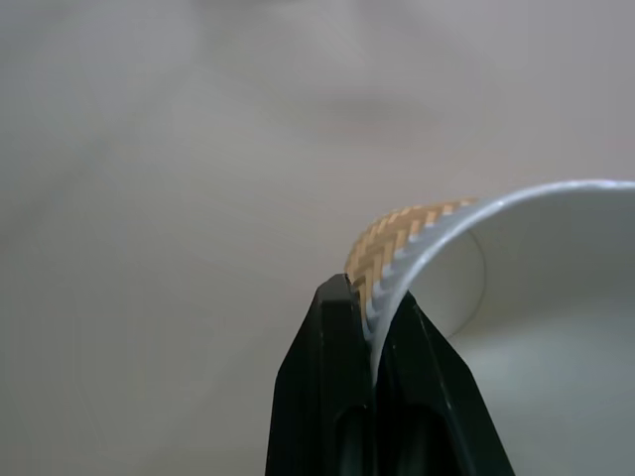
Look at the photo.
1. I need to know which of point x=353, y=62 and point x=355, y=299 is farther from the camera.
Point x=353, y=62.
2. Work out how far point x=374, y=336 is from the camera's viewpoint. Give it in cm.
6.6 cm.
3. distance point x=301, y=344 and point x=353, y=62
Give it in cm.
13.9 cm.
